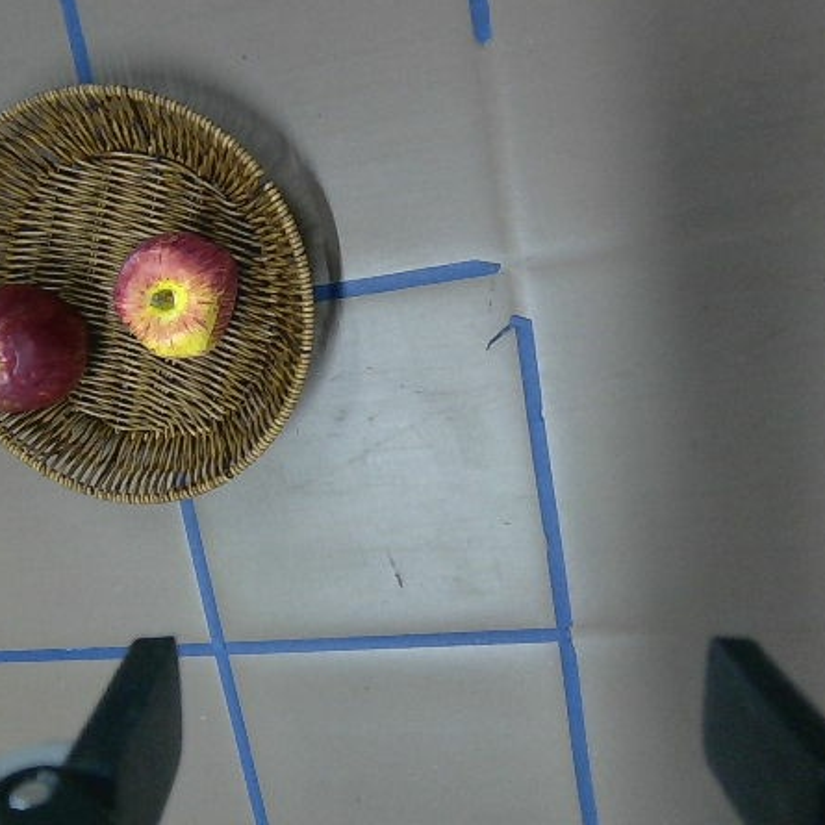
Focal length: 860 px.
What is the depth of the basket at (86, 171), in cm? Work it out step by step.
Physical size ≈ 25.1 cm
Edges: (27, 100), (220, 485)
Size in pixels = √((220 - 27)² + (485 - 100)²) = 431 px
Distance = focal length × physical size / size in pixels = 860 × 25.1 / 431 = 50.1 cm
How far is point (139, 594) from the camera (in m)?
0.599
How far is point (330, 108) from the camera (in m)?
0.491
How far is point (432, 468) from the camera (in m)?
0.529
